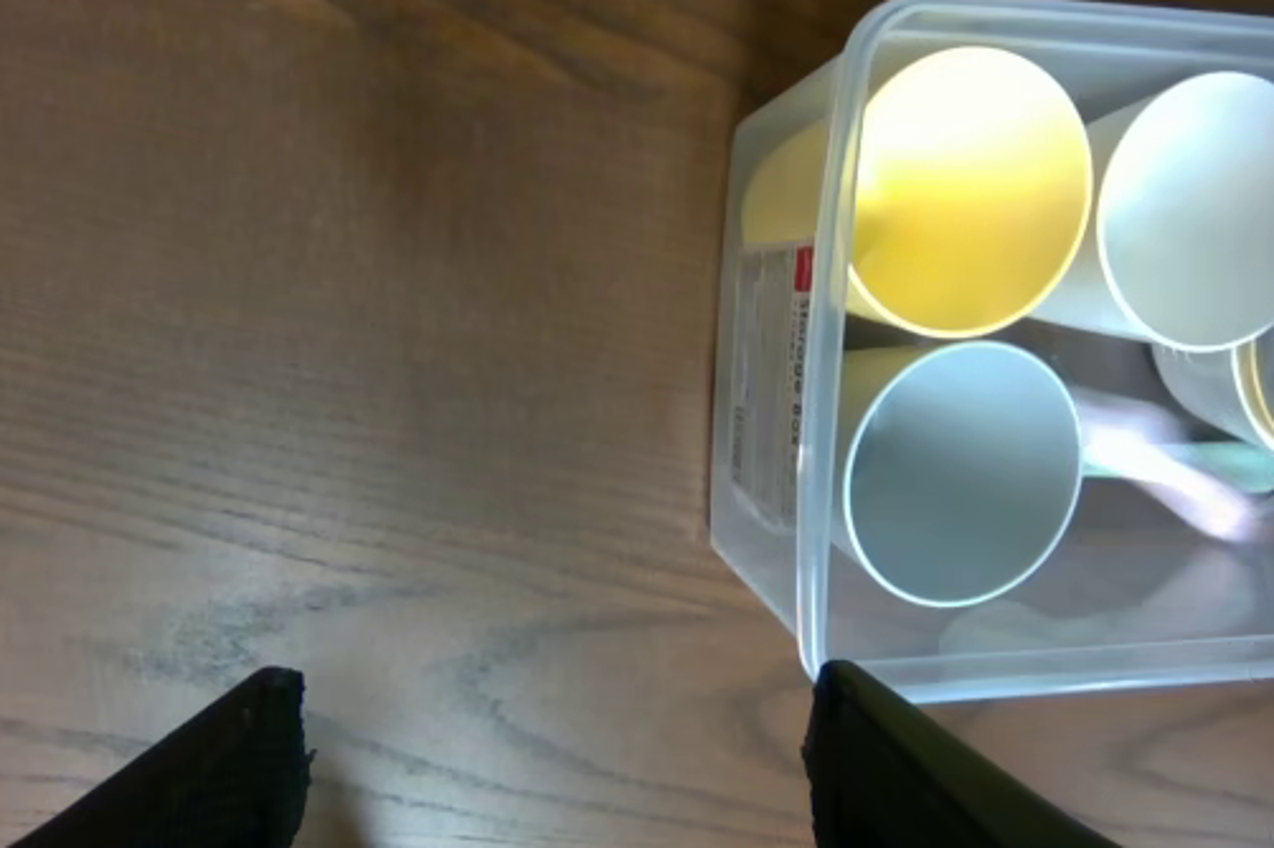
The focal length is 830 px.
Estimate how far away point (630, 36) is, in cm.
28.3
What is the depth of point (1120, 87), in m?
0.240
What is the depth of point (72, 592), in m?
0.274
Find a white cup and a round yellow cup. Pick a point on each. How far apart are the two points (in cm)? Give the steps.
White cup: pixel (958, 422), depth ≈ 26.9 cm
Round yellow cup: pixel (975, 151), depth ≈ 24.9 cm
Gap in the image plane ≈ 8.3 cm
Depth gap = 26.9 − 24.9 = 2.0 cm
Distance = √(gap in the image plane² + depth gap²) = √(8.3² + 2.0²) = 8.5 cm
